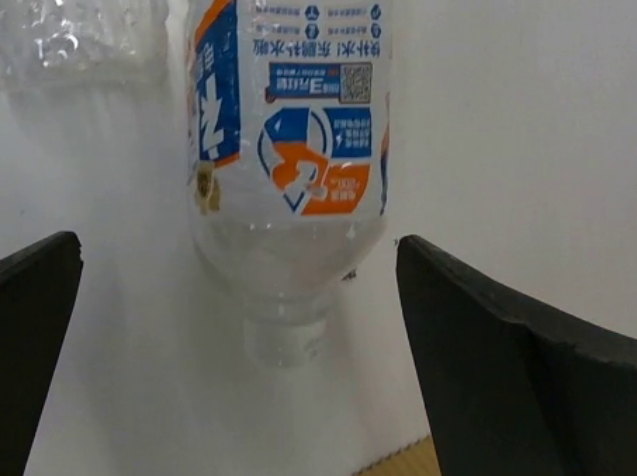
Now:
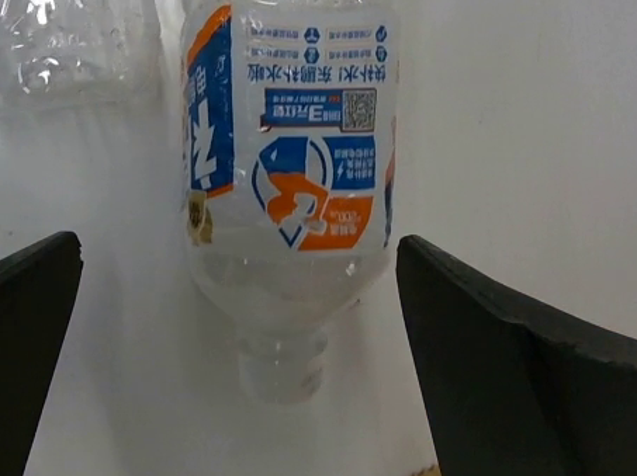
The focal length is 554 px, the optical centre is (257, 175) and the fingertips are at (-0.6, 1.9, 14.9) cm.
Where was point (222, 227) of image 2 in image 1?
[229, 195]
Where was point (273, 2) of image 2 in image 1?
out of view
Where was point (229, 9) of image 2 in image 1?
out of view
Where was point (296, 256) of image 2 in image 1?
[299, 220]
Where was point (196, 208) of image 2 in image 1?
[204, 178]
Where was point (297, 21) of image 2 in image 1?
out of view
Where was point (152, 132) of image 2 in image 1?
[156, 116]
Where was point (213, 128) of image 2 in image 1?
[220, 101]
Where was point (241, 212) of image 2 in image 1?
[247, 179]
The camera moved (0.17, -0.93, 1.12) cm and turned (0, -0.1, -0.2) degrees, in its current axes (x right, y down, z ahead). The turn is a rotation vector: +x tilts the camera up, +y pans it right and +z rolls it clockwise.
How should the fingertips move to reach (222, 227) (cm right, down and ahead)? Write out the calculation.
Match in image 1: (229, 195)
Lens distortion: small
With the camera's turn undone = (229, 195) rotated by (0, 0.1, 0.2) degrees = (230, 195)
Disparity in y = 195 − 227 = -32 px
Pixels from centre = 195 − 175 = 20 px
Depth = (focal length × move down − pixels from centre × move ahead) / disparity = (554 × (-0.93) − 20 × 1.12) / (-32) = (-515.22 − 22.4) / (-32) = -537.62 / (-32) = 16.8 cm
Right of the camera = (x − centre x) × depth / focal length = (222 − 257) × 16.8 / 554 = -1.1 cm
Down from the camera = (y − centre y) × depth / focal length = (227 − 175) × 16.8 / 554 = 1.6 cm
Offset = (right, down, depth) − fingertips = (-1.1, 1.6, 16.8) − (-0.6, 1.9, 14.9) = (-0.5, -0.3, 1.9) cm
Between the fingers? maybe
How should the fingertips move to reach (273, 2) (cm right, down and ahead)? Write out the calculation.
Match in image 1: out of view, so can't triangulate
Depth by eye ≈ 14.8 cm
Right of the camera = (x − centre x) × depth / focal length = (273 − 257) × 14.8 / 554 = 0.4 cm
Down from the camera = (y − centre y) × depth / focal length = (2 − 175) × 14.8 / 554 = -4.6 cm
Offset = (right, down, depth) − fingertips = (0.4, -4.6, 14.8) − (-0.6, 1.9, 14.9) = (1.0, -6.5, -0.1) cm
Between the fingers? no
